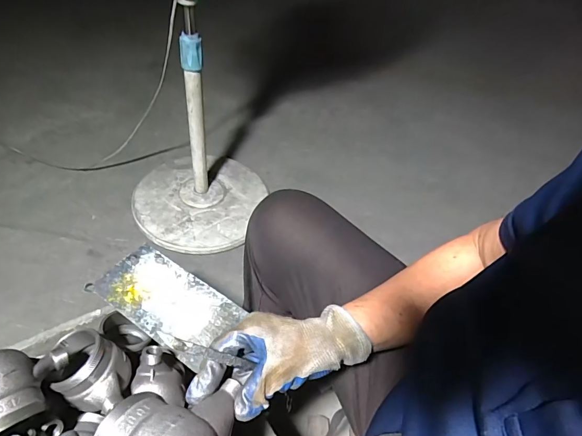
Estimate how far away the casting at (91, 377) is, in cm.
47.0
